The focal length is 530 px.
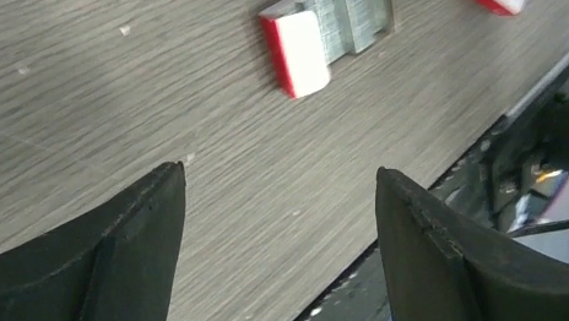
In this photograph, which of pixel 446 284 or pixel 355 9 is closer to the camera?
pixel 446 284

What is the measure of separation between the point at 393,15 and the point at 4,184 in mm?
177

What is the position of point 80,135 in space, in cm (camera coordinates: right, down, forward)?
(-6.6, -0.8, 17.2)

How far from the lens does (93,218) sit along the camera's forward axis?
0.101m

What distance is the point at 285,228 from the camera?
0.840 feet

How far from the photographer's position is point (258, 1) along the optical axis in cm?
20.6

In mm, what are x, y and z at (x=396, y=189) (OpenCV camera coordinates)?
(25, 6, 119)

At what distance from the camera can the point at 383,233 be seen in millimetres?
134

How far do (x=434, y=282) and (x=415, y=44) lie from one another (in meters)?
0.223

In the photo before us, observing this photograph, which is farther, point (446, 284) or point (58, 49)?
point (58, 49)

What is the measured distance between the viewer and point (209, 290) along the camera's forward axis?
9.13 inches

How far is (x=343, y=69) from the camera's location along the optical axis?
254 mm

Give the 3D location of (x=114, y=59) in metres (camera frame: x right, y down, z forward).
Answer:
(-0.056, -0.033, 0.172)

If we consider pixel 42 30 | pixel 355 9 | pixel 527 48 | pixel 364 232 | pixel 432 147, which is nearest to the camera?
pixel 42 30

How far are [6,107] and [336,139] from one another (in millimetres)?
154

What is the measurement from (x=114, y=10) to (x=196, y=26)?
0.106 feet

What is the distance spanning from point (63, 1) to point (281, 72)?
0.294 feet

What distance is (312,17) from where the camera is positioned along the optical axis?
20.3 cm

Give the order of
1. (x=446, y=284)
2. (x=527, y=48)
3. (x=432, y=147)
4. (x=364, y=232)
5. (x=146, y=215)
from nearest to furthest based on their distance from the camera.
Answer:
(x=446, y=284) < (x=146, y=215) < (x=364, y=232) < (x=432, y=147) < (x=527, y=48)

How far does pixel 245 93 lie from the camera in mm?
215

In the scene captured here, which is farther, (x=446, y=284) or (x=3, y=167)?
(x=3, y=167)

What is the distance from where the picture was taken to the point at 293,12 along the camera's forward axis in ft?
0.664

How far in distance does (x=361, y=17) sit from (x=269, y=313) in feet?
0.482
